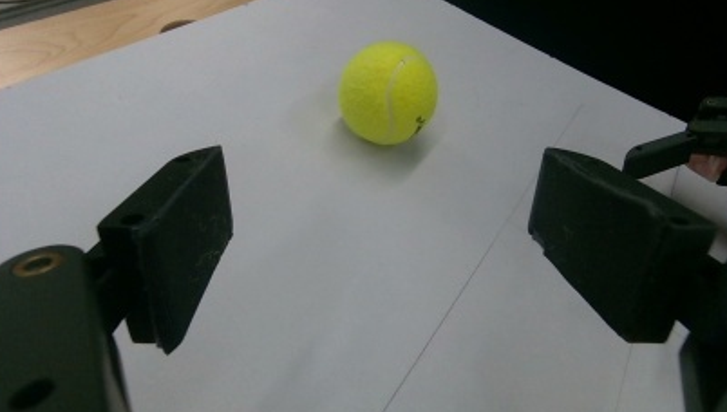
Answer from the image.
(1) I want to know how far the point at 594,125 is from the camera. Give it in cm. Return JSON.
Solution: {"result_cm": 35.4}
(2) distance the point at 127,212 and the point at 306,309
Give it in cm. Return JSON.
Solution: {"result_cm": 13.5}
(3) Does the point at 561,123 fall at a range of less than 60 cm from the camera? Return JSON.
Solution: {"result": true}
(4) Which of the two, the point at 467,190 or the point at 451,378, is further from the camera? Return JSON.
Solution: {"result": "point at 467,190"}
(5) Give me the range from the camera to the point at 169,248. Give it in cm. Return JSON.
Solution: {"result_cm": 7.4}
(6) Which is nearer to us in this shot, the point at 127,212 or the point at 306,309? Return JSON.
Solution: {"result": "point at 127,212"}
